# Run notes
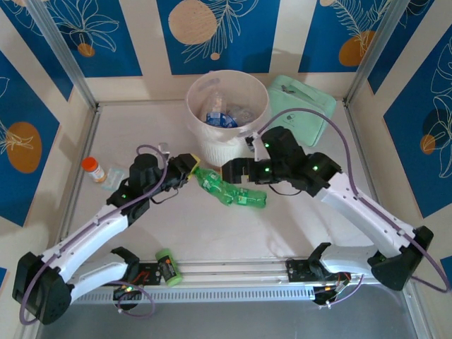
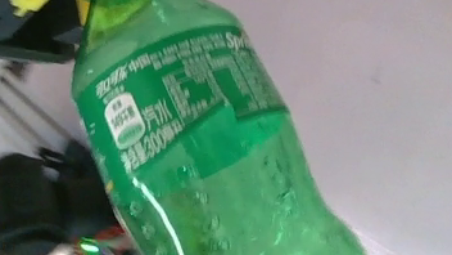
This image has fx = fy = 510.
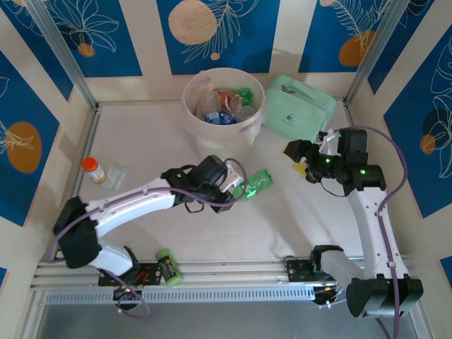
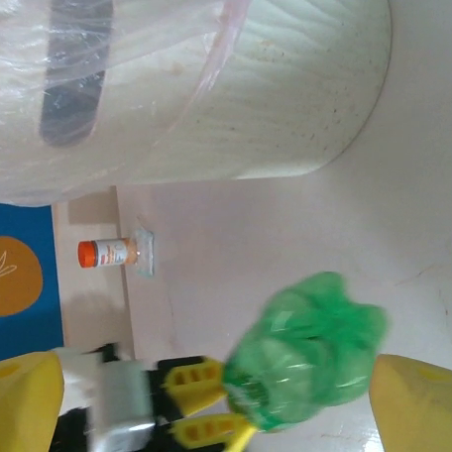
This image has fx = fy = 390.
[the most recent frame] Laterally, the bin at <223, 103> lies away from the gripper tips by 0.4cm to the right.
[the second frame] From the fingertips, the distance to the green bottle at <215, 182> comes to 3.5cm.
